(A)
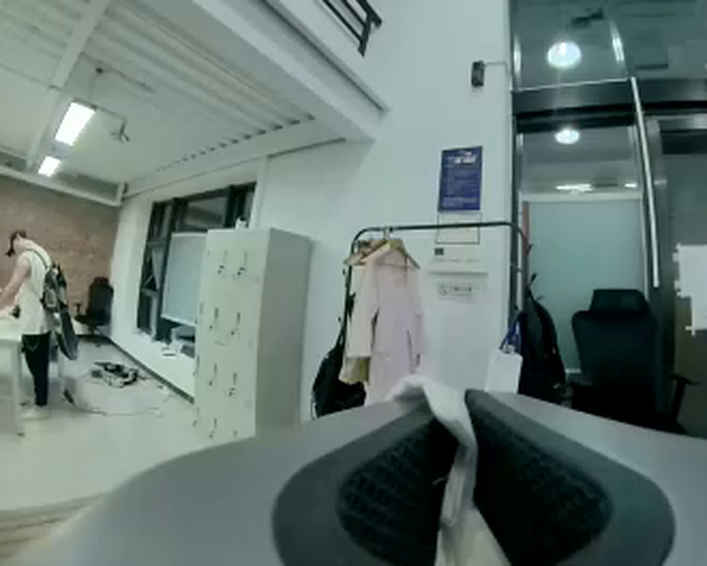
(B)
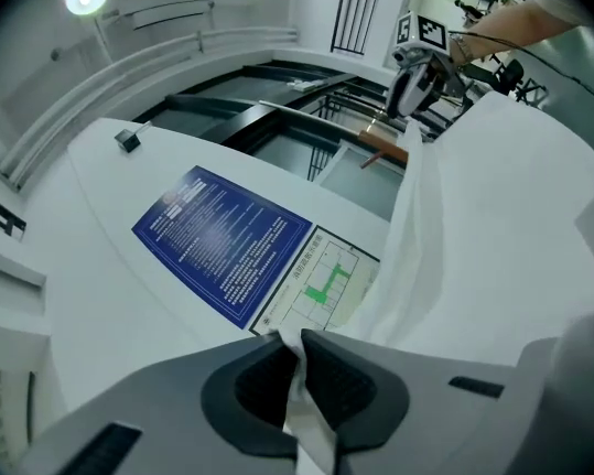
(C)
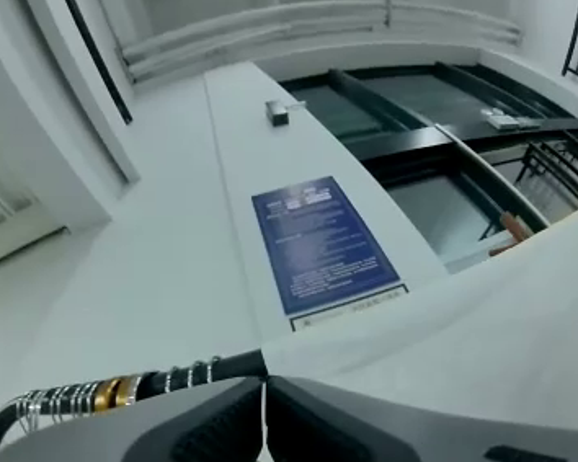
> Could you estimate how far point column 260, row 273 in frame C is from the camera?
Roughly 0.64 m.
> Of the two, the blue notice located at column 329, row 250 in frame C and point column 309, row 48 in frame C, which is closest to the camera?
Should be the blue notice located at column 329, row 250 in frame C.
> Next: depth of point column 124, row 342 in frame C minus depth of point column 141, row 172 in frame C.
-0.57 m, approximately.
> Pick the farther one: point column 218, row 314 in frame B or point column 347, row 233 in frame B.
Point column 347, row 233 in frame B is the more distant one.
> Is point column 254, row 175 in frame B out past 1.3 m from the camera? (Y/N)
N
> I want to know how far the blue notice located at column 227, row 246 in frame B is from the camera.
Close to 0.39 m.
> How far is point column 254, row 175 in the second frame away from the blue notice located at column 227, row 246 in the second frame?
About 0.25 m.
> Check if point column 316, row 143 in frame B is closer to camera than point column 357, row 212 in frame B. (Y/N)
N
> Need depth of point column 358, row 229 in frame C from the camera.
0.71 m or so.
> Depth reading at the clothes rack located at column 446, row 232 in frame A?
That's 2.13 m.
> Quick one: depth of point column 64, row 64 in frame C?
Maybe 0.65 m.
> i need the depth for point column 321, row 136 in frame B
Roughly 1.29 m.
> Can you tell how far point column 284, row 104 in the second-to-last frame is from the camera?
1.30 m, roughly.
